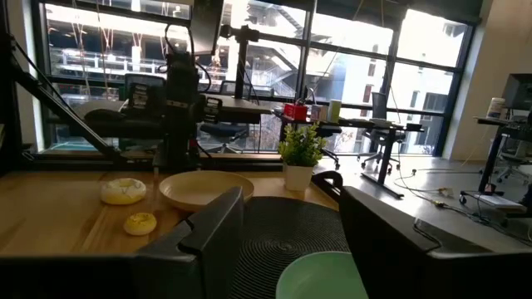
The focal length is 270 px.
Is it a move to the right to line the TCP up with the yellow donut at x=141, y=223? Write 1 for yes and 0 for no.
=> 0
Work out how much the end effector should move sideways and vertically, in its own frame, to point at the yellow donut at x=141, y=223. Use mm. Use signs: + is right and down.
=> -224, 212
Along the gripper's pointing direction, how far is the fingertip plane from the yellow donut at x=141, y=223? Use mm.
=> 276
